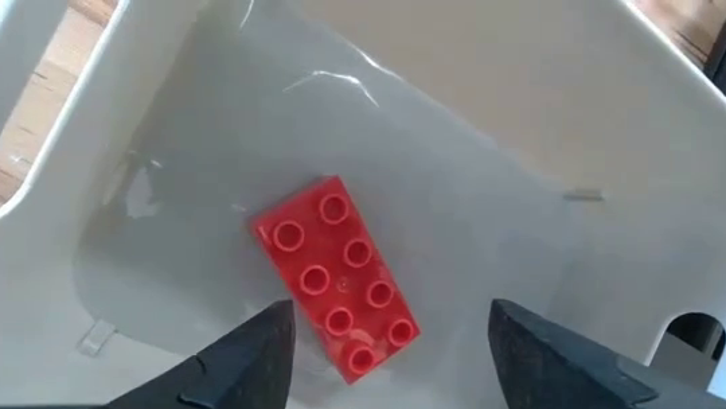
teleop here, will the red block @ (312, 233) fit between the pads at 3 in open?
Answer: yes
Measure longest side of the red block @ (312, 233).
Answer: 2.6 in
